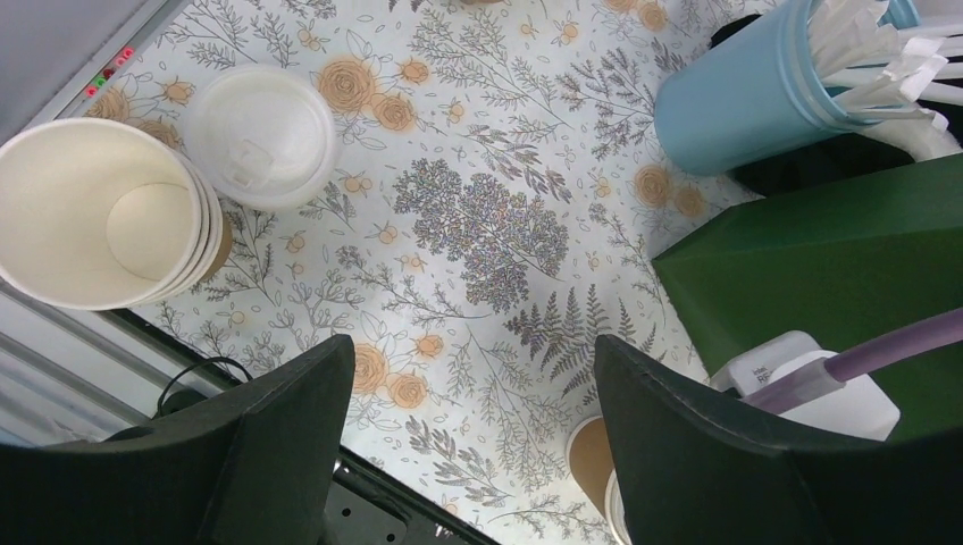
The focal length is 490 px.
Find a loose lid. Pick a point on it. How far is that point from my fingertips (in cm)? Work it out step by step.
Where the fingertips would meet: pixel (476, 339), depth ≈ 14.9 cm
Loose lid: pixel (259, 134), depth ≈ 32.4 cm
Ahead = object depth - fingertip depth = 32.4 - 14.9 = 17.5 cm
Right of the fingertips ≈ -14.7 cm
Down from the fingertips ≈ -11.4 cm
Total distance = √(ahead² + right² + down²) = √(17.5² + (-14.7)² + (-11.4)²) = 25.5 cm
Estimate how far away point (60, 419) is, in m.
0.323
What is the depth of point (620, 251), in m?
0.438
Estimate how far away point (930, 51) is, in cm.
25.7
